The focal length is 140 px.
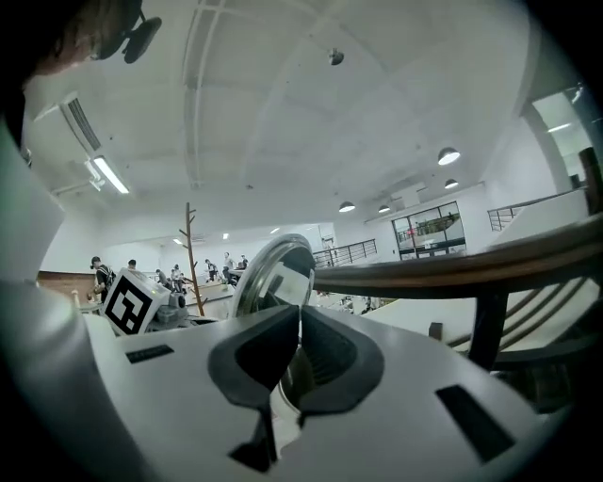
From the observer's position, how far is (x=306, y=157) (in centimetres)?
335.5

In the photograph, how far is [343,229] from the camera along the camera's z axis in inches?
232.59

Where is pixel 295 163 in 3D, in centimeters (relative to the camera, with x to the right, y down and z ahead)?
(-18.2, -198.4, 349.1)

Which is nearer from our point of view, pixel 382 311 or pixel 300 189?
pixel 382 311

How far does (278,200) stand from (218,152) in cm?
234.1

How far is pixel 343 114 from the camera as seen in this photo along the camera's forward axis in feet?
7.385

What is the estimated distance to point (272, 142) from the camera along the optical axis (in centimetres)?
273.8

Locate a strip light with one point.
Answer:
(111, 174)

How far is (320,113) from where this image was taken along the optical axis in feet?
7.290

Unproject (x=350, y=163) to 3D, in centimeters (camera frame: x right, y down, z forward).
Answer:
(137.0, -216.3, 370.0)

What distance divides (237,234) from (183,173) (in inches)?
115.20

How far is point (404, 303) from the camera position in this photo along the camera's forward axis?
59.44 inches

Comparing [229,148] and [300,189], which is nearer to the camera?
[229,148]

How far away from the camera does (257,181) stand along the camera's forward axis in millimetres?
3825

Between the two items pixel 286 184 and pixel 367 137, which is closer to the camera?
pixel 367 137

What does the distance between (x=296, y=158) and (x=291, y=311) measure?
12.643ft

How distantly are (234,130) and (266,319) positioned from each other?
324.0 centimetres

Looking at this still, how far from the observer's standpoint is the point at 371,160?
11.720ft
